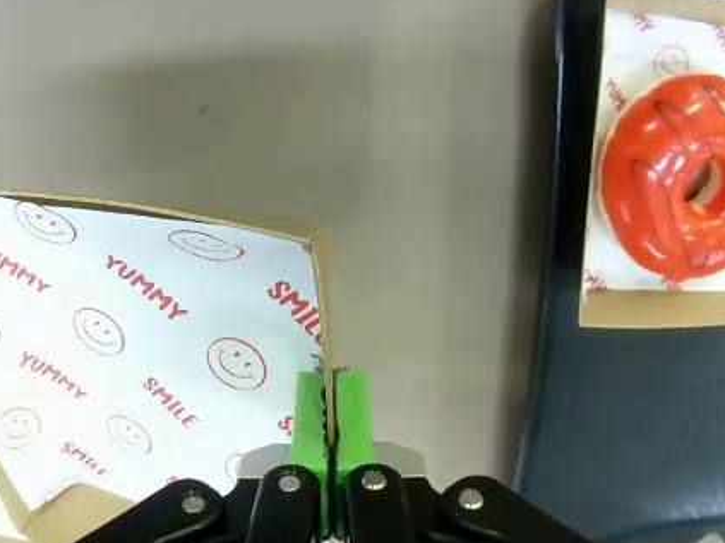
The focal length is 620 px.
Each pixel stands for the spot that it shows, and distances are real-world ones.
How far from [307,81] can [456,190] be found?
8.3 cm

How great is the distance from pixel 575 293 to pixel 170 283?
0.682 ft

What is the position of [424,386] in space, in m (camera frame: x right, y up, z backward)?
(0.033, -0.061, -0.324)

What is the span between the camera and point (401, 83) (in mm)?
260

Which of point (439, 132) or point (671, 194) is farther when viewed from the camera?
point (439, 132)

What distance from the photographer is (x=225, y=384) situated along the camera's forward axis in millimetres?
158

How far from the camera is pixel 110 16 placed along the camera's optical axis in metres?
0.244

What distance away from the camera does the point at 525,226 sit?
0.288m

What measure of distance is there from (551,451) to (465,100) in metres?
0.203

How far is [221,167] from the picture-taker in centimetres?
27.4

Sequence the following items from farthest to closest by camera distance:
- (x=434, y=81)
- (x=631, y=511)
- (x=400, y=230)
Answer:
(x=631, y=511) > (x=400, y=230) > (x=434, y=81)

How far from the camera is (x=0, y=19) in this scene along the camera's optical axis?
240 millimetres

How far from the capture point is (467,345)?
1.030 feet

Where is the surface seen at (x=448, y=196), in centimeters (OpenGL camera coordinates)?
(3.9, 3.4, -28.1)

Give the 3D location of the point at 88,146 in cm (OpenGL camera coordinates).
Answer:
(-12.8, 5.8, -26.8)

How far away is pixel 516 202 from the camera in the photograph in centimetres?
28.3

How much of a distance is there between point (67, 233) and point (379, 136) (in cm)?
15.9

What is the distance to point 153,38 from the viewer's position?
0.249 m

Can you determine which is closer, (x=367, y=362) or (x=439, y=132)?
(x=439, y=132)

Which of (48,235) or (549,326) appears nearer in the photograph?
(48,235)

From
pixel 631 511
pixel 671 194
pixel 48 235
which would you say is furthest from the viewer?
pixel 631 511

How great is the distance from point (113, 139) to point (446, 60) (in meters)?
0.155
